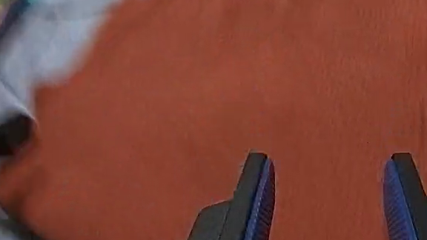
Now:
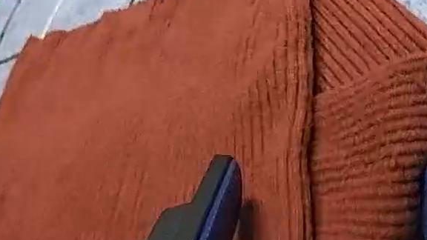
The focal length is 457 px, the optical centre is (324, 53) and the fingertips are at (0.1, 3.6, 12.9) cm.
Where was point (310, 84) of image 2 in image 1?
out of view
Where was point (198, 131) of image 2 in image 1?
[373, 120]
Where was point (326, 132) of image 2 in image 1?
out of view
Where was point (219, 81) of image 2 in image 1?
[398, 73]
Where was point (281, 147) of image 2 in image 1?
out of view
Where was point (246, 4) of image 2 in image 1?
[425, 1]
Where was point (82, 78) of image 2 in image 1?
[200, 45]
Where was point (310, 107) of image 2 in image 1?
out of view
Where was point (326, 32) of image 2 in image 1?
out of view
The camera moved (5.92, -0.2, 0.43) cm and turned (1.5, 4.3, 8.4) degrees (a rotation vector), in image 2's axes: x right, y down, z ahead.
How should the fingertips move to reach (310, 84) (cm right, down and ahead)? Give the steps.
Match in image 1: out of view, so can't triangulate
Estimated depth ≈ 14.1 cm
Right of the camera = (x - centre x) · depth / focal length = (310 - 324) · 14.1 / 457 = -0.4 cm
Down from the camera = (y - centre y) · depth / focal length = (84 - 53) · 14.1 / 457 = 1.0 cm
From the fingertips = (right, down, depth) - fingertips = (-0.4, 1.0, 14.1) - (0.1, 3.6, 12.9) = (-0.5, -2.6, 1.2) cm
Between the fingers? no
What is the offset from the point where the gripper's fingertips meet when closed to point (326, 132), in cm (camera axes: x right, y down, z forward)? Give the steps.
Match in image 1: out of view, so can't triangulate
Estimated depth ≈ 12.8 cm
Right of the camera = (x - centre x) · depth / focal length = (326 - 324) · 12.8 / 457 = 0.1 cm
Down from the camera = (y - centre y) · depth / focal length = (132 - 53) · 12.8 / 457 = 2.2 cm
From the fingertips = (right, down, depth) - fingertips = (0.1, 2.2, 12.8) - (0.1, 3.6, 12.9) = (0.0, -1.4, -0.1) cm
Between the fingers? maybe
